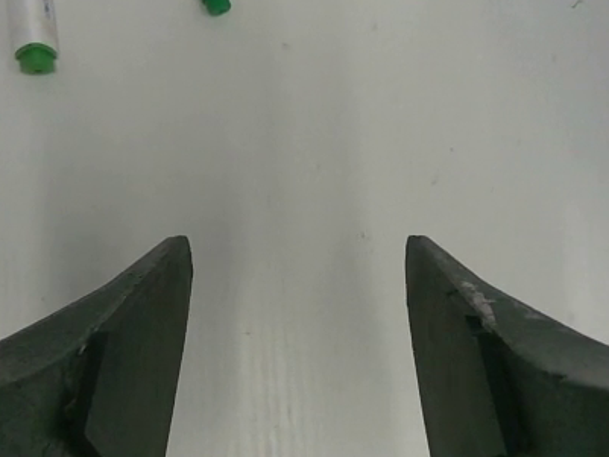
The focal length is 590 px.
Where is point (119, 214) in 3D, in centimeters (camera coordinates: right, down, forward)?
(-6.2, -0.5, 19.8)

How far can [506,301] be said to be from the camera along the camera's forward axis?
10.3cm

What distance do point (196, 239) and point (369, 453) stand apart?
9.9cm

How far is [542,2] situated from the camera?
11.20 inches

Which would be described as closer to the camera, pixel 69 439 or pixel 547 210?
pixel 69 439

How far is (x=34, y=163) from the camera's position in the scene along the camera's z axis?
7.49 inches

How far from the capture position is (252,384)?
0.682 ft

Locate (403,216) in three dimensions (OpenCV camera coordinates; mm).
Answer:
(40, -5, 238)

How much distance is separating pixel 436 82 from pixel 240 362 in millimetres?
142

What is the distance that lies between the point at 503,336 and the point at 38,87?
171 mm

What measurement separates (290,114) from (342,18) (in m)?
0.050

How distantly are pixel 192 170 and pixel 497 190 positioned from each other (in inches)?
5.24

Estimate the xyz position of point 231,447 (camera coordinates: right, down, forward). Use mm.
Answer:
(-24, 72, 203)

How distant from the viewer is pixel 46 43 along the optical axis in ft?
0.613

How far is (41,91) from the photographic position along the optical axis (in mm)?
194

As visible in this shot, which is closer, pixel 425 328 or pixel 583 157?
pixel 425 328

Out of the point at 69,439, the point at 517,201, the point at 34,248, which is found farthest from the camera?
the point at 517,201

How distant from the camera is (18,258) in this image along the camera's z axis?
0.609 ft

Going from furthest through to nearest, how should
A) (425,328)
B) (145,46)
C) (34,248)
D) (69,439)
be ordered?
(145,46)
(34,248)
(425,328)
(69,439)

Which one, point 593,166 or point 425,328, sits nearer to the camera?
point 425,328

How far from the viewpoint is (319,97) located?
0.231 m

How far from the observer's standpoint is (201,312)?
0.671ft

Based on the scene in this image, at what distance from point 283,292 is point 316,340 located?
21mm
